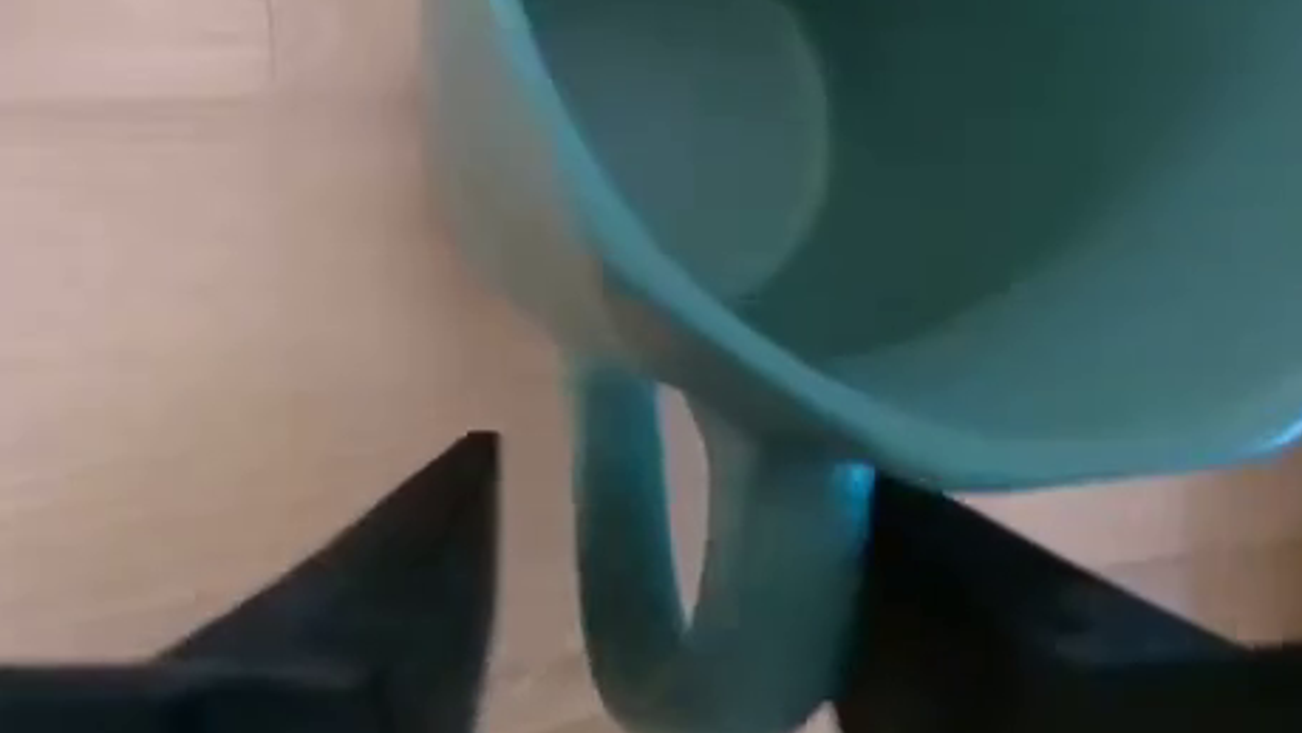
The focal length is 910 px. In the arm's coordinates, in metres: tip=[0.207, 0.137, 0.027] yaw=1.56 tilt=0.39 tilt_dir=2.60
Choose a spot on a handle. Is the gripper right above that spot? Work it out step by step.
Handle: at (717, 680)
Going straight down, the gripper lands at: (643, 463)
Offset right in the image: about -0.002 m
Offset up in the image: about -0.014 m
Image right, in the arm's axes = (cos(yaw), sin(yaw)) = (cos(1.56), sin(1.56)) = (0.011, 1.000)
Image up, in the arm's axes = (-sin(yaw), cos(yaw)) = (-1.000, 0.011)
Move = offset right * image right + offset up * image up = -0.002 * (0.011, 1.000) + (-0.014) * (-1.000, 0.011) = (0.014, -0.002) m
New position = tip + move = (0.207, 0.137) + (0.014, -0.002) = (0.221, 0.135) m
Length of the move = sqrt(0.014^2 + (-0.002)^2) = 0.014 m
Lined up (within 0.02 m)? 0.014 < 0.02, so yes
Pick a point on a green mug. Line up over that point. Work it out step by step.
Green mug: at (748, 117)
Going straight down, the gripper lands at: (643, 463)
Offset right in the image: about 0.026 m
Offset up in the image: about 0.048 m
Image right, in the arm's axes = (cos(yaw), sin(yaw)) = (cos(1.56), sin(1.56)) = (0.011, 1.000)
Image up, in the arm's axes = (-sin(yaw), cos(yaw)) = (-1.000, 0.011)
Move = offset right * image right + offset up * image up = 0.026 * (0.011, 1.000) + 0.048 * (-1.000, 0.011) = (-0.048, 0.027) m
New position = tip + move = (0.207, 0.137) + (-0.048, 0.027) = (0.159, 0.164) m
Length of the move = sqrt((-0.048)^2 + 0.027^2) = 0.055 m
Lined up before moving (within 0.02 m)? 0.055 >= 0.02, so no
